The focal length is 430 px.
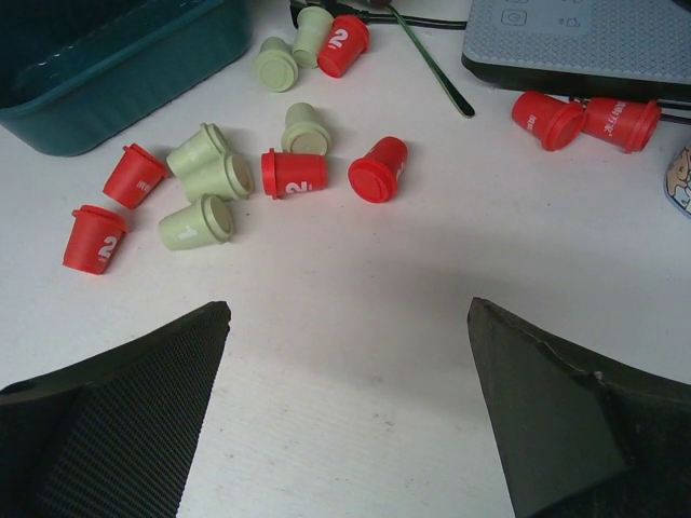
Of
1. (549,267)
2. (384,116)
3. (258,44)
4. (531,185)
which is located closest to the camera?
(549,267)

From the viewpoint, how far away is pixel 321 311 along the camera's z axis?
0.274 m

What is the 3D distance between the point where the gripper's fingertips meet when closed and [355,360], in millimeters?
118

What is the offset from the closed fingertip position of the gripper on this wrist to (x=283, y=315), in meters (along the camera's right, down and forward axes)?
(-0.037, 0.017, 0.127)

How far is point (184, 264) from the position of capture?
0.299 metres

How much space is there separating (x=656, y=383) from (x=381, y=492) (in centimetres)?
18.8

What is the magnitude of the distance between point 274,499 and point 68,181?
0.295 meters

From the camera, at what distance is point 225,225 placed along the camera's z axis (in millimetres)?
291

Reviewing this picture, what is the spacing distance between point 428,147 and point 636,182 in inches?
5.77

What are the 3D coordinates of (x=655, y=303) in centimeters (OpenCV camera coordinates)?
(18.7, 2.6, 25.5)

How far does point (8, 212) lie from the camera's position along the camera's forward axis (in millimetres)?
337

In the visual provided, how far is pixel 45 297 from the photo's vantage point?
0.299 meters

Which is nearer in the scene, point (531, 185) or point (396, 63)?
point (531, 185)

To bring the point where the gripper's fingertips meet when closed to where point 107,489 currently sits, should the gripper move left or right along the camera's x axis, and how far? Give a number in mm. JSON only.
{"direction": "left", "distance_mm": 40}

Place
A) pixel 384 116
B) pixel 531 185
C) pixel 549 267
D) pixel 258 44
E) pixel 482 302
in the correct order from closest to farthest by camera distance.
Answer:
pixel 482 302, pixel 549 267, pixel 531 185, pixel 384 116, pixel 258 44

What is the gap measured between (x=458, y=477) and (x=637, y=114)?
0.848 feet

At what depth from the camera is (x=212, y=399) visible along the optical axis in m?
0.257

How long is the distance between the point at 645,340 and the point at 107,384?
277 mm

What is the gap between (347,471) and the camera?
0.233 m

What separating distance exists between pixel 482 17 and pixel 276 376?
291mm

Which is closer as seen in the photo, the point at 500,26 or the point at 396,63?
the point at 500,26

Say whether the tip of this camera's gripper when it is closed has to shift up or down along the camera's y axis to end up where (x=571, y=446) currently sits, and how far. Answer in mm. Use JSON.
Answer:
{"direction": "down", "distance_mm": 17}

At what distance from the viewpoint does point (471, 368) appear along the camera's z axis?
9.83 inches

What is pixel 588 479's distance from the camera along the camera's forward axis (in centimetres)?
7.4

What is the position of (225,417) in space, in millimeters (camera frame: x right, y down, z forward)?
(-74, 93, 251)

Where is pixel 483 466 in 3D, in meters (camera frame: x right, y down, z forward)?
(0.073, 0.111, 0.227)

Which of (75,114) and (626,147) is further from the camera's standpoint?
(75,114)
